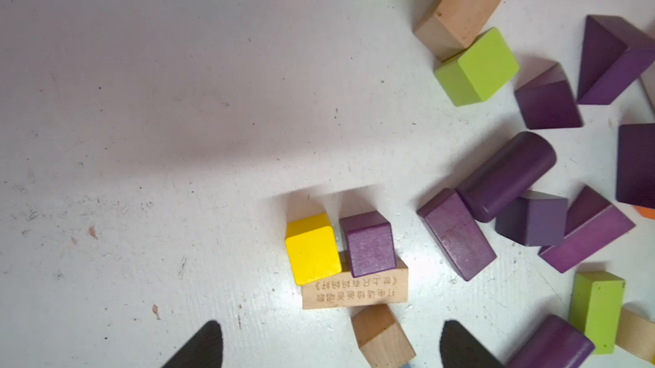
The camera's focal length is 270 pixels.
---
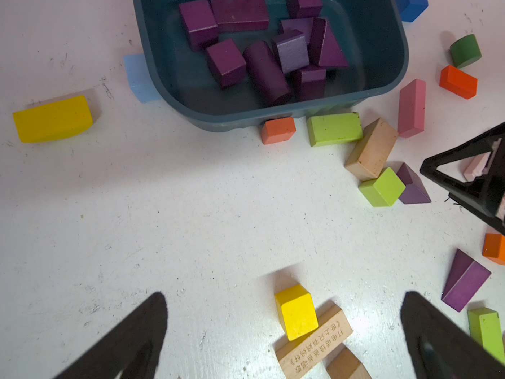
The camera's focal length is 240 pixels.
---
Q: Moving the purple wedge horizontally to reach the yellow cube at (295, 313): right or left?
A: Left
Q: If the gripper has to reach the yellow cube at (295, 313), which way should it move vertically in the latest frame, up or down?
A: Down
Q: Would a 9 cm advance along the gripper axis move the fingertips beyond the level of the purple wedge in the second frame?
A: Nope
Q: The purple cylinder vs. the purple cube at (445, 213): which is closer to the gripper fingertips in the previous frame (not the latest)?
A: The purple cube
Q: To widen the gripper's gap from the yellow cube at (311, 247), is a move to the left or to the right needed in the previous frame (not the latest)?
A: Right
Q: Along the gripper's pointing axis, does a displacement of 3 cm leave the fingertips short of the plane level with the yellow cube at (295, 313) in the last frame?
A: Yep
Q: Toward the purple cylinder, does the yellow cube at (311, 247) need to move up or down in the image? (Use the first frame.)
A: Up
